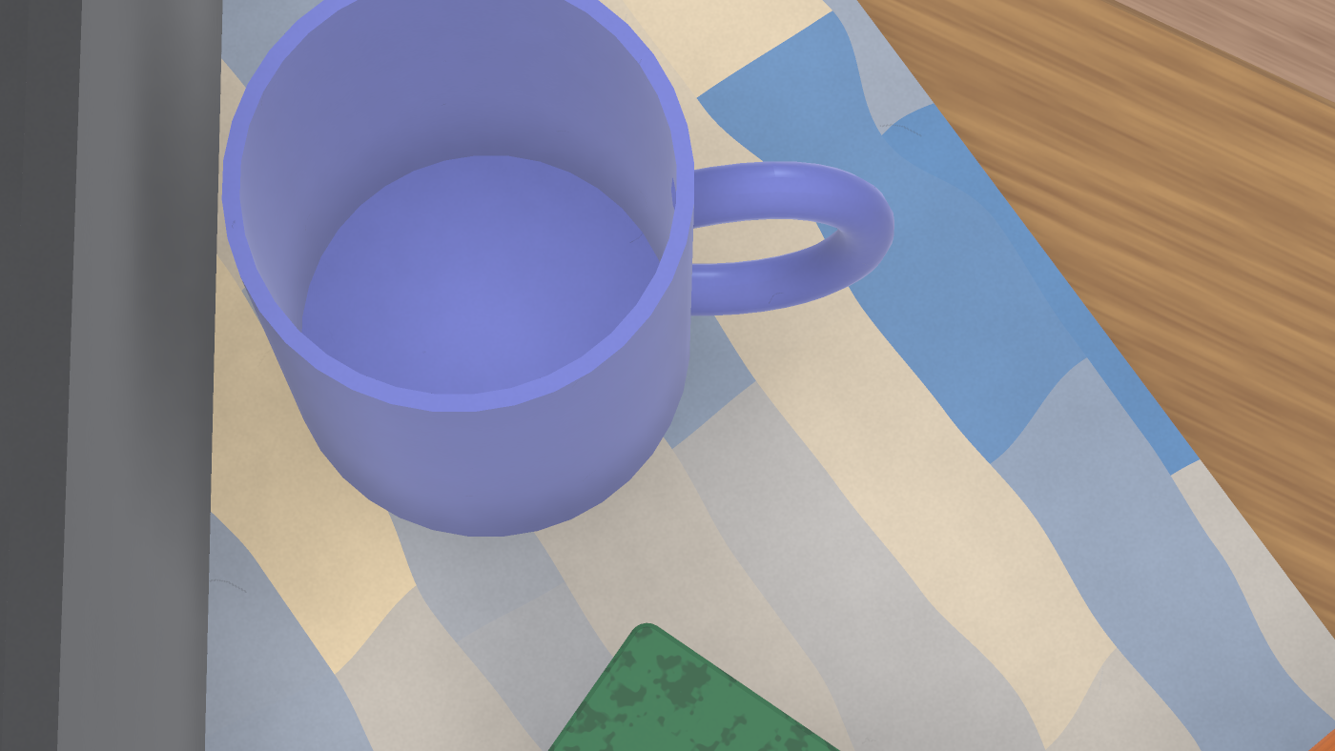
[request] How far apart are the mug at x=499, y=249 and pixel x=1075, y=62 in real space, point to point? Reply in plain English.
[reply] From the mug at x=499, y=249 to pixel x=1075, y=62 it is 4.8 inches.
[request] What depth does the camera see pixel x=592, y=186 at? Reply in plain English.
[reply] Relative to the camera, pixel x=592, y=186 sits at a depth of 28.4 inches.
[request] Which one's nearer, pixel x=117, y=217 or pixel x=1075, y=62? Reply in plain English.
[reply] In the comparison between pixel x=117, y=217 and pixel x=1075, y=62, the closer to the camera is pixel x=117, y=217.
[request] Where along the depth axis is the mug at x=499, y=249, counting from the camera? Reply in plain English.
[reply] The mug at x=499, y=249 appears at a camera distance of 28.2 inches.
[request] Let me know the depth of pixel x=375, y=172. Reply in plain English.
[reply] The distance from the camera to pixel x=375, y=172 comes out to 27.9 inches.
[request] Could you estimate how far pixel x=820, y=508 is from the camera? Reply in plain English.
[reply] From where the picture was taken, pixel x=820, y=508 is about 27.9 inches away.
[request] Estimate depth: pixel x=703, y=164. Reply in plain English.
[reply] Looking through the camera, pixel x=703, y=164 is about 28.6 inches away.
